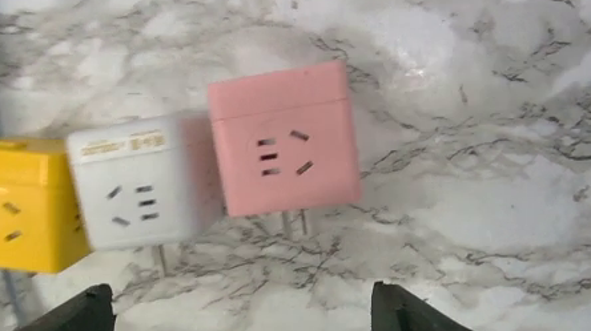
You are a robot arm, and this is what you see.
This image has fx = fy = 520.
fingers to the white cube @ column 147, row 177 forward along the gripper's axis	3 inches
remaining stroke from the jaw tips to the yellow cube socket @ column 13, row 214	3 inches
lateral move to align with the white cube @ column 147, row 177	left by 2 inches
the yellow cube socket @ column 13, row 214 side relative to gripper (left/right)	left
